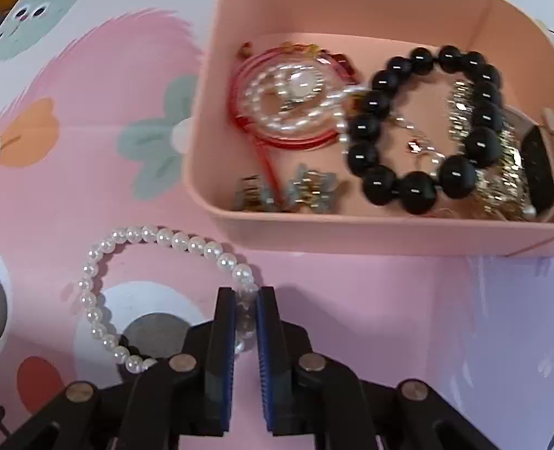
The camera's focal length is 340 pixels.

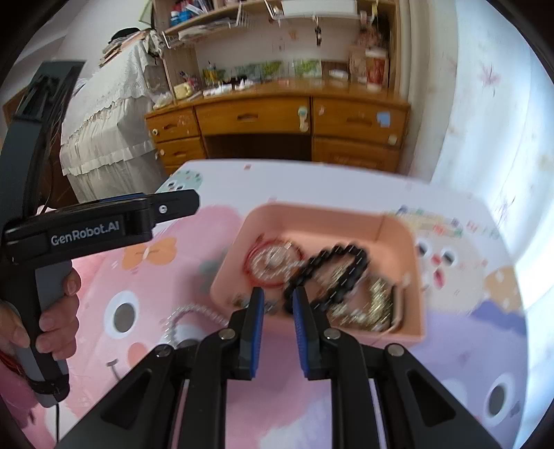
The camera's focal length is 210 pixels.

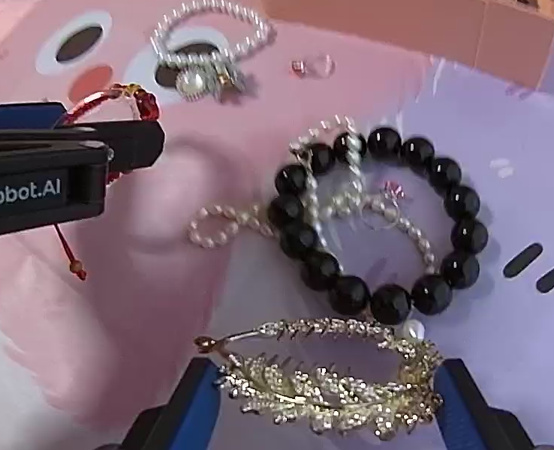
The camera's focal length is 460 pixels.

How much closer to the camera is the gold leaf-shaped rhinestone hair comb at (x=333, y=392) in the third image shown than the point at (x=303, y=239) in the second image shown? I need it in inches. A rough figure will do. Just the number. 5
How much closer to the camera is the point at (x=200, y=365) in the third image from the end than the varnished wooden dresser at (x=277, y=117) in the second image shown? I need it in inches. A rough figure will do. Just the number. 24
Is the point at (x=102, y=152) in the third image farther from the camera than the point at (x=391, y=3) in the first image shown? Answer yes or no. No
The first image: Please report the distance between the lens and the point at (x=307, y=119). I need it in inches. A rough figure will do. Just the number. 6
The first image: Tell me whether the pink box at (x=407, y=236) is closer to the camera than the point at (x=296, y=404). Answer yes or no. No
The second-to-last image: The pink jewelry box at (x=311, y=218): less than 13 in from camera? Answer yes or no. Yes
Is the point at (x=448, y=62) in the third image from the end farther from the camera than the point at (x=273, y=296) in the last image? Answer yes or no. No
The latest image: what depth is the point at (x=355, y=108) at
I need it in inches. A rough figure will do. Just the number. 9
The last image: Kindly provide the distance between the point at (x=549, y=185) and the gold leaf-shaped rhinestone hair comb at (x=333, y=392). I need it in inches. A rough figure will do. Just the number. 6
